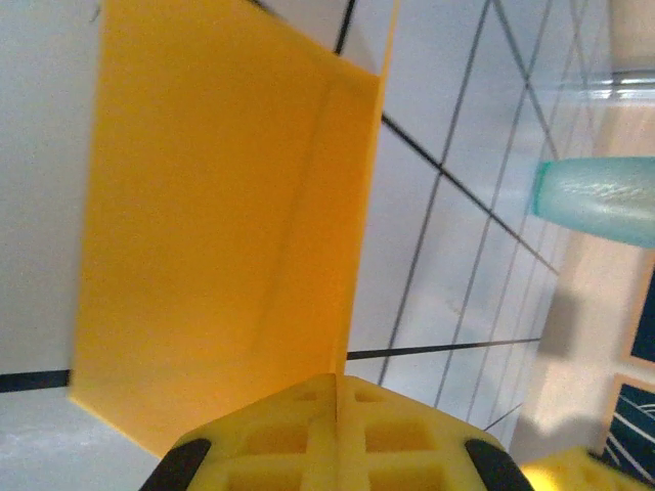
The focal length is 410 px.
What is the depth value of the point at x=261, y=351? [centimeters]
13.6 centimeters from the camera.
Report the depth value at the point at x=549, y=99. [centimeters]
It's 34.5 centimeters away.
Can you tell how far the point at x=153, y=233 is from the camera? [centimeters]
9.8 centimeters, roughly.
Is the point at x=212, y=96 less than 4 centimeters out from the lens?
no
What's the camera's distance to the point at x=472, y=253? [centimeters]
27.9 centimeters from the camera.
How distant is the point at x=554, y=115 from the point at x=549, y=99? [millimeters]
Roughly 36 millimeters.
